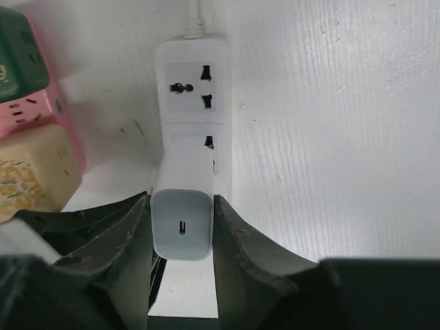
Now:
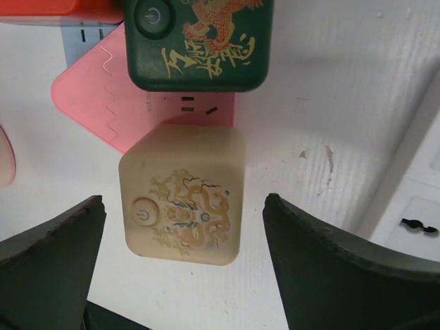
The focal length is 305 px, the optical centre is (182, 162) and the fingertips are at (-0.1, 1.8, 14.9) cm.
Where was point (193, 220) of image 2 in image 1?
[18, 191]
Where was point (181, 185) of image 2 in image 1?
out of view
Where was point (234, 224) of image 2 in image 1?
[46, 185]
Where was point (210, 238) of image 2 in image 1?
[34, 200]
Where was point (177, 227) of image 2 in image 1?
[10, 199]
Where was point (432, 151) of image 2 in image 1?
[165, 101]
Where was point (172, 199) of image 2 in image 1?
out of view
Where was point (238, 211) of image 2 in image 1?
[48, 175]
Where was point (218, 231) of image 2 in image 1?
[37, 193]
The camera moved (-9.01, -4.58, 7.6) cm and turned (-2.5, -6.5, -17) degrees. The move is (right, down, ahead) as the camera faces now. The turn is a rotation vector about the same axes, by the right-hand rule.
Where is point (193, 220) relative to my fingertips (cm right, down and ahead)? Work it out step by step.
In image 1: (18, 191)
Lens distortion: small
With the camera's turn undone = (18, 191) rotated by (2.5, 6.5, 17) degrees = (60, 135)
Parallax in x = 60 - 193 = -133 px
Pixels from centre = 60 - 182 = -122 px
Depth = (focal length · move right - pixels from centre · move ahead) / parallax = (305 · (-9.01) - (-122) · 7.6) / (-133) = (-2748.05 - (-927.2)) / (-133) = -1820.85 / (-133) = 13.7 cm
Right of the camera = (x - centre x) · depth / focal length = (193 - 182) · 13.7 / 305 = 0.5 cm
Down from the camera = (y - centre y) · depth / focal length = (220 - 162) · 13.7 / 305 = 2.6 cm
Offset = (right, down, depth) - fingertips = (0.5, 2.6, 13.7) - (-0.1, 1.8, 14.9) = (0.6, 0.8, -1.2) cm
Between the fingers? yes
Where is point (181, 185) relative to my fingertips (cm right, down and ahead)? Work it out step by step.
In image 1: out of view, so can't triangulate
Depth by eye ≈ 13.2 cm
Right of the camera = (x - centre x) · depth / focal length = (181 - 182) · 13.2 / 305 = 0.0 cm
Down from the camera = (y - centre y) · depth / focal length = (185 - 162) · 13.2 / 305 = 1.0 cm
Offset = (right, down, depth) - fingertips = (0.0, 1.0, 13.2) - (-0.1, 1.8, 14.9) = (0.1, -0.8, -1.7) cm
Between the fingers? no
